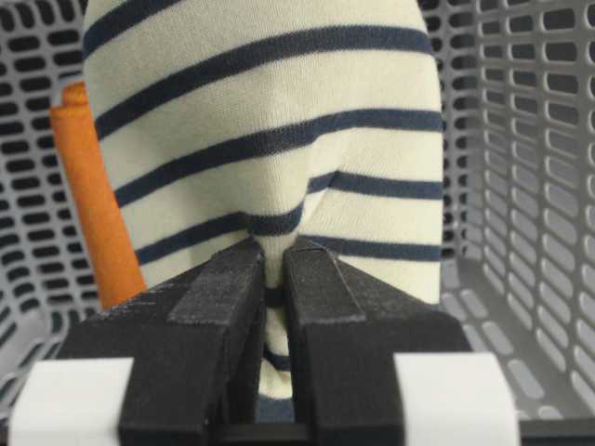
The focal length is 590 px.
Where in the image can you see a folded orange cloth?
(93, 204)

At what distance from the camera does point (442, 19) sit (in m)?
0.375

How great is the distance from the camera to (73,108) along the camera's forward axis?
33.8 cm

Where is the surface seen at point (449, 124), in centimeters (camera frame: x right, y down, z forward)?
(10.8, -6.3, 39.4)

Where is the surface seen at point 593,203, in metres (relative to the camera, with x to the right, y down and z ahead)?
(0.135, -0.007, 0.259)

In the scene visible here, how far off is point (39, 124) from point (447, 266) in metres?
0.292

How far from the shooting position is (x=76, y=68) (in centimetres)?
35.8

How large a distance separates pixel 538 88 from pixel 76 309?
0.335 m

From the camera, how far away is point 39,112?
36.8cm

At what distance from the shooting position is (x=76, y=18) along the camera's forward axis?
352mm

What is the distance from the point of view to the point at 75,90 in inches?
13.38

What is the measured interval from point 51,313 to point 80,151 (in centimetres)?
14.3

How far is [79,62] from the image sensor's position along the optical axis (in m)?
0.365

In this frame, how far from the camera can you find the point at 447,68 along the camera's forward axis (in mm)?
379
